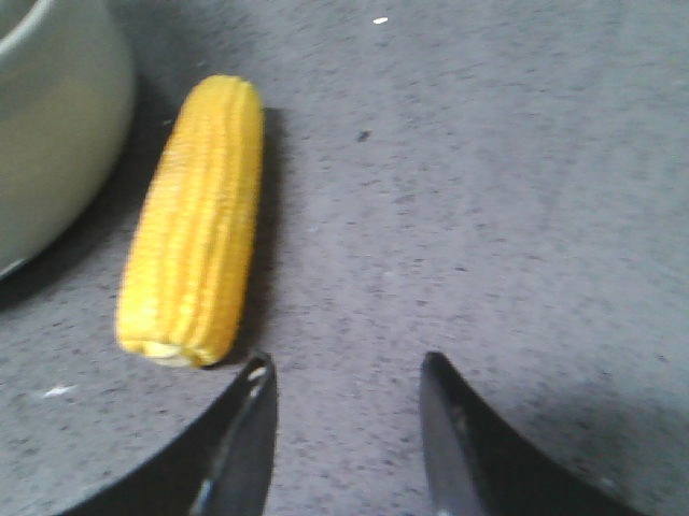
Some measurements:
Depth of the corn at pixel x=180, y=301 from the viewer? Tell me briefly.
Close to 21.6 cm.
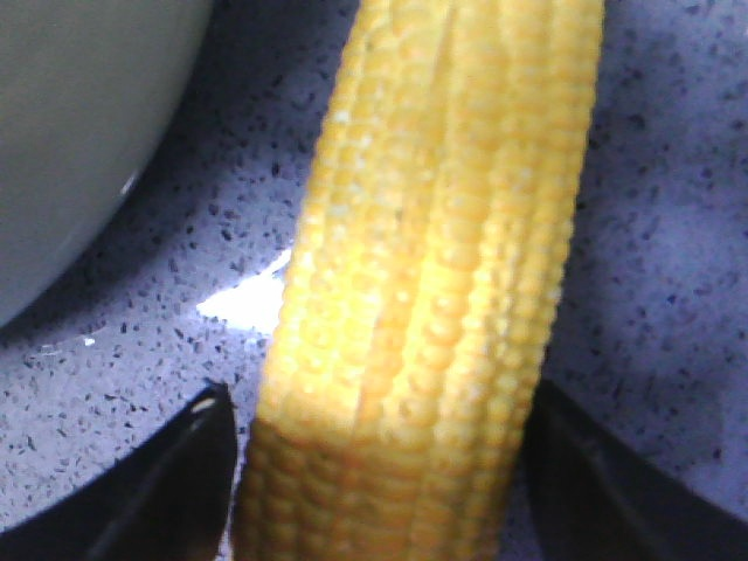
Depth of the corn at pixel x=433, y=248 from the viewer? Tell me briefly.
Close to 8.8 cm.
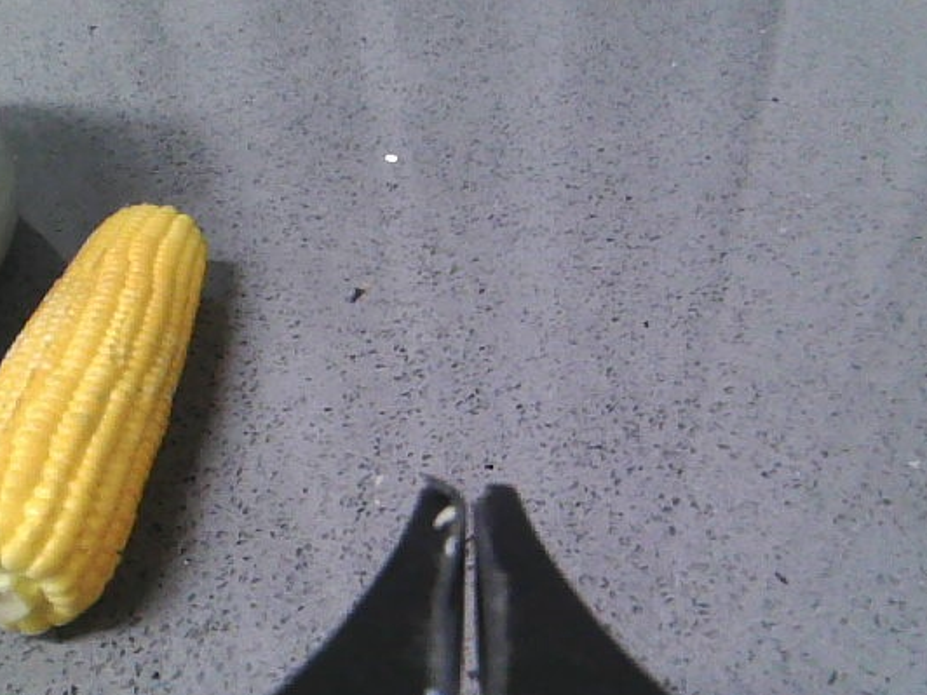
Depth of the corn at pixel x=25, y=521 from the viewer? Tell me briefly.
Close to 21.4 cm.
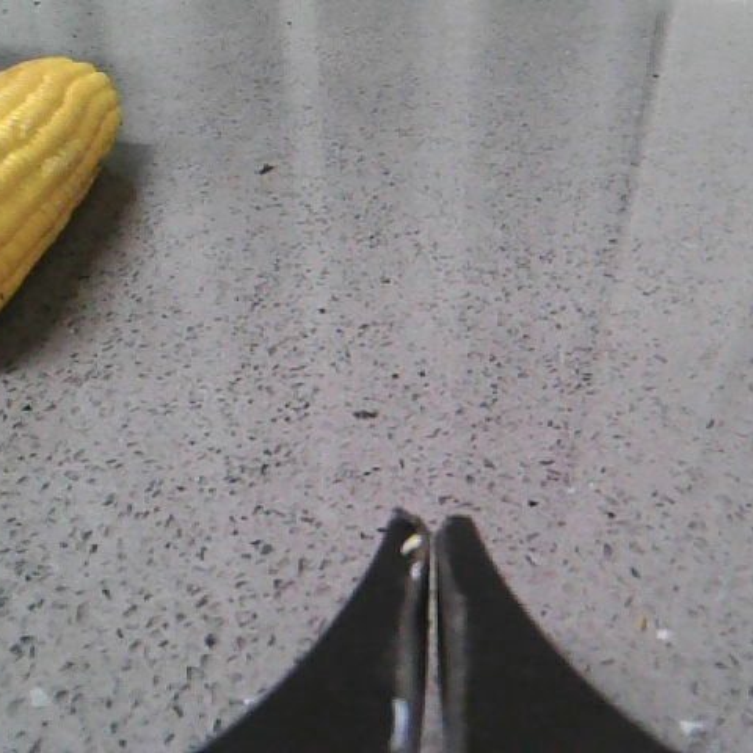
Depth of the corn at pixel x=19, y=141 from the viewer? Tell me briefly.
Close to 23.1 cm.
